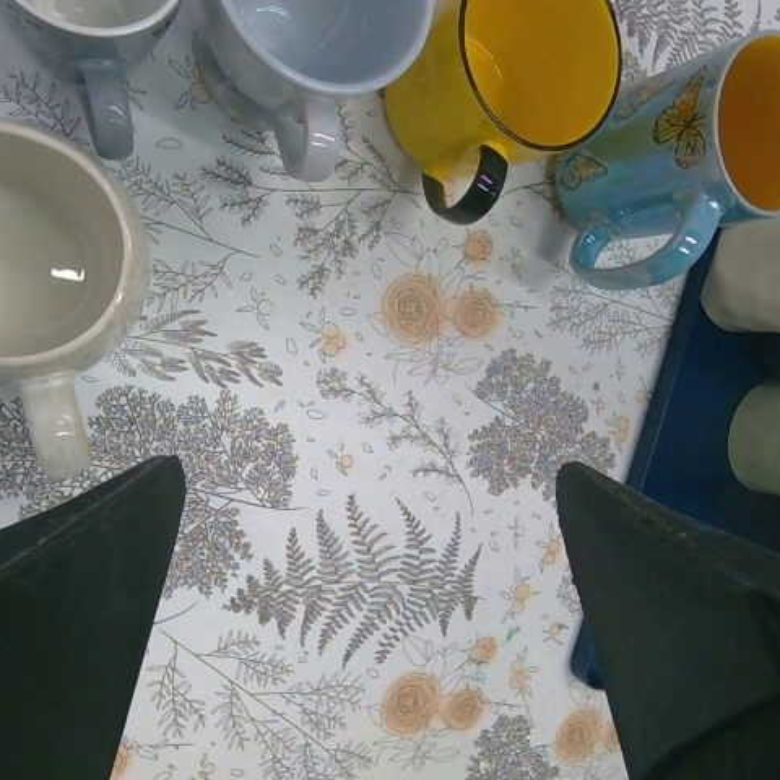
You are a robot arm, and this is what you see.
After a vertical cut through the gripper's center, which piece, right or left, should I keep to hold on to the handle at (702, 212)? right
To close the horizontal gap between the speckled grey mug at (8, 251) and the gripper by moving only the gripper, should it be shifted left or right? left
If the speckled grey mug at (8, 251) and the blue mug at (709, 145) exchange spots in this image, where does the speckled grey mug at (8, 251) sit relative to the blue mug at (709, 145), left or right? right
